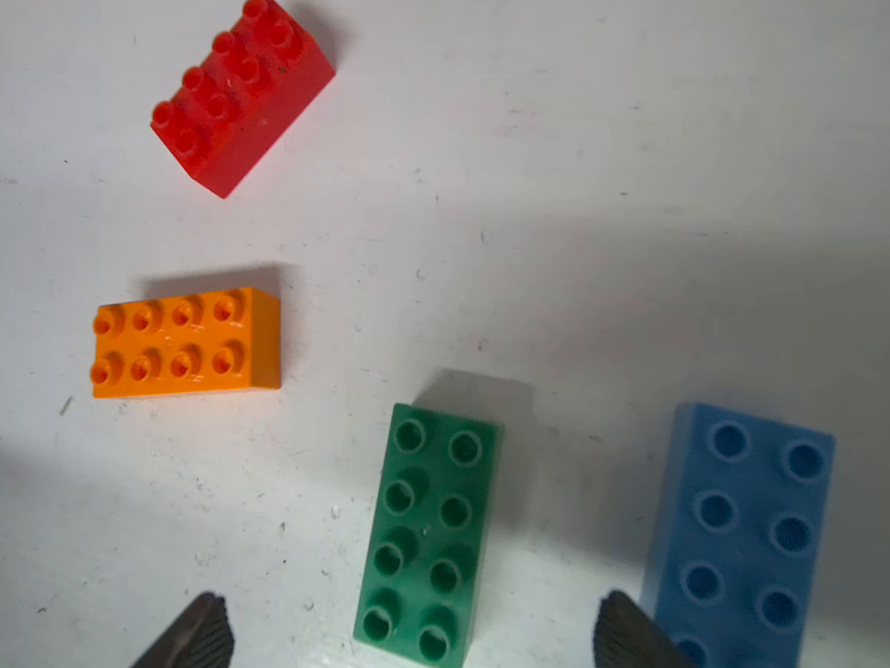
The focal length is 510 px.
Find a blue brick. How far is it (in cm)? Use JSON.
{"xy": [742, 555], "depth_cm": 12.4}
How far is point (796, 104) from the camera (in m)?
0.152
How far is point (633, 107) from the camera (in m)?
0.165
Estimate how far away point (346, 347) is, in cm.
17.8
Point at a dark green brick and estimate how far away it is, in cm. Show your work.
Location: (428, 537)
Opposite edges: (372, 529), (482, 549)
Span in the image = sqrt((482 - 372)^2 + (549 - 529)^2) = 112 px
True span: about 3.2 cm
Distance from the camera = focal length * true span / span in the image = 510 * 3.2 / 112 = 14.6 cm
